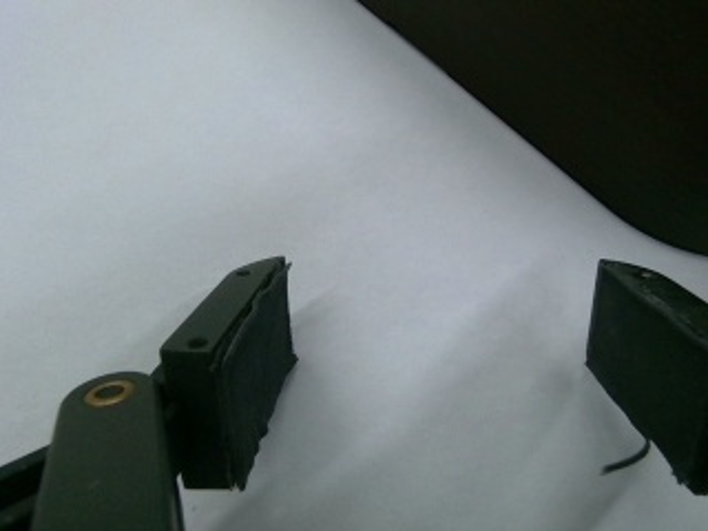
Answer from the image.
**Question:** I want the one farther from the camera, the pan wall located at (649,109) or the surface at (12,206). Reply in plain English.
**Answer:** The more distant is the surface at (12,206).

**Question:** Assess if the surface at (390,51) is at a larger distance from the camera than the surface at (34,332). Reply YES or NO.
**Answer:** YES.

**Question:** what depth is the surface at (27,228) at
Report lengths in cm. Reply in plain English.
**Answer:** Close to 12.6 centimetres.

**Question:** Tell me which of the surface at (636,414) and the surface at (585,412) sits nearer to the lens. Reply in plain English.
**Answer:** It looks like the surface at (636,414) is nearer.

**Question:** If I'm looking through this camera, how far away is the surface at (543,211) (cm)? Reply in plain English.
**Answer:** It's roughly 13.2 centimetres from the lens.

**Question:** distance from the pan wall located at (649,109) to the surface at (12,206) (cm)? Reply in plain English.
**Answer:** ~15.8 centimetres

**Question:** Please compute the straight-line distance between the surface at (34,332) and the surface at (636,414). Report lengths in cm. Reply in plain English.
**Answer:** 12.4 centimetres or so.

